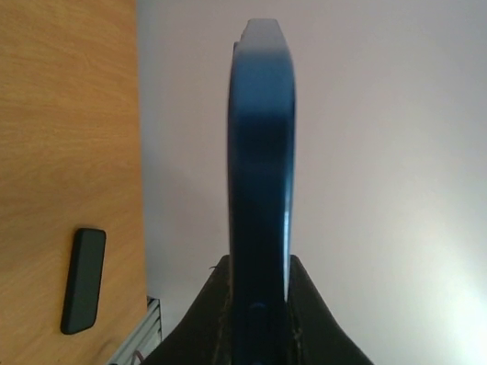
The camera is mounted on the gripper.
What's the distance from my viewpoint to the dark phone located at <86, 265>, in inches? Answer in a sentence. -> From the lens, the dark phone located at <86, 265> is about 21.6 inches away.
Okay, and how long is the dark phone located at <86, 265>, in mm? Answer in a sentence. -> Lengthwise, the dark phone located at <86, 265> comes in at around 148 millimeters.
